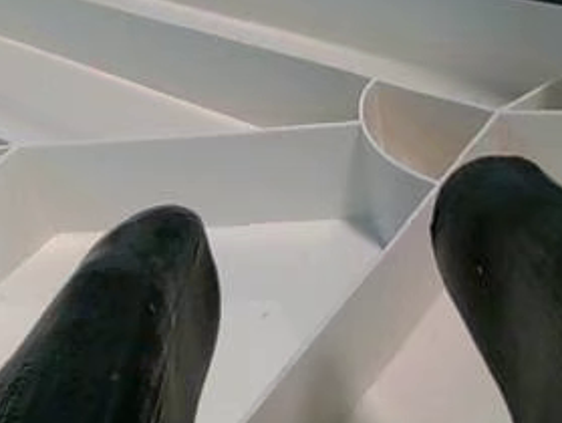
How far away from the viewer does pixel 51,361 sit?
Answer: ~2.7 inches.
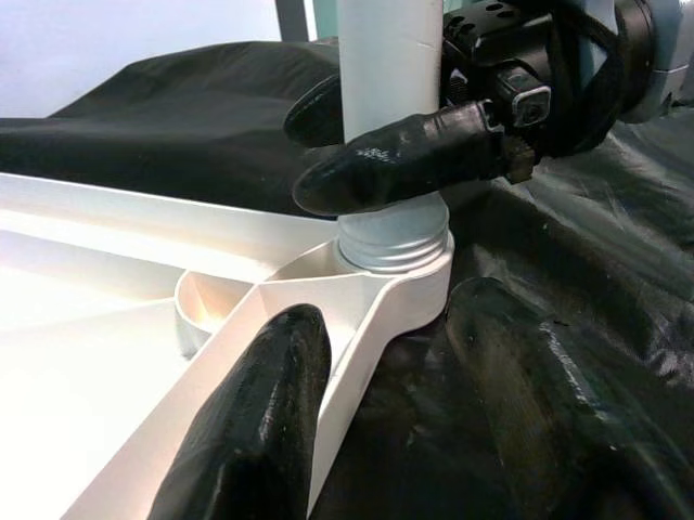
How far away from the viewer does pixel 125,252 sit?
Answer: ~9.0 inches.
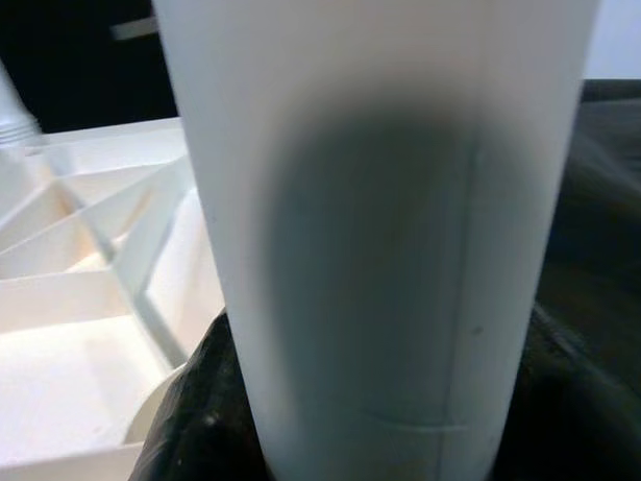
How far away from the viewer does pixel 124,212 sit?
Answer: ~12.5 inches.
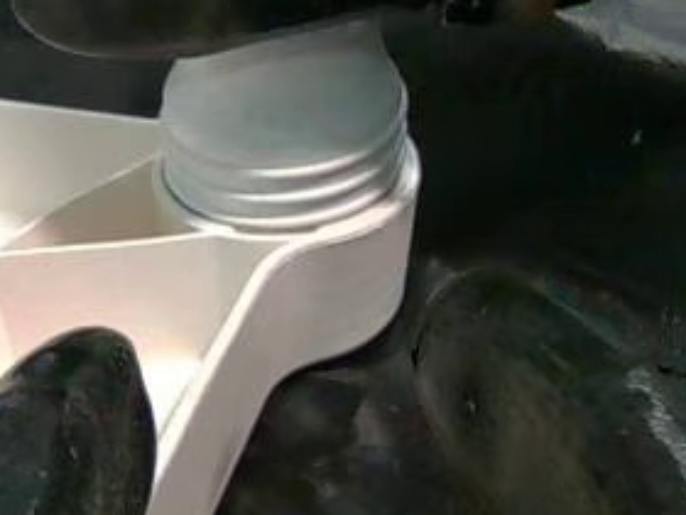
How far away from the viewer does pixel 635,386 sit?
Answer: ~3.0 inches.
